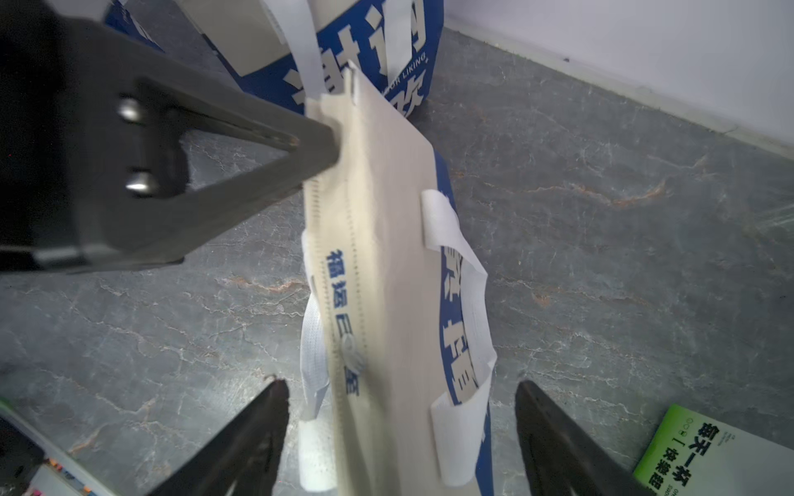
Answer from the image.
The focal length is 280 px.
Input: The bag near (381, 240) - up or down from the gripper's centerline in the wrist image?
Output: up
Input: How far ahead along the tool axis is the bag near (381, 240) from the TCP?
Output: 3.4 cm
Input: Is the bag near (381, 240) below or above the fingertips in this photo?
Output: above
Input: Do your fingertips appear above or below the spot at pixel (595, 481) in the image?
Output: above
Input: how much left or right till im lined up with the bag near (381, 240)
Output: 0.8 cm left
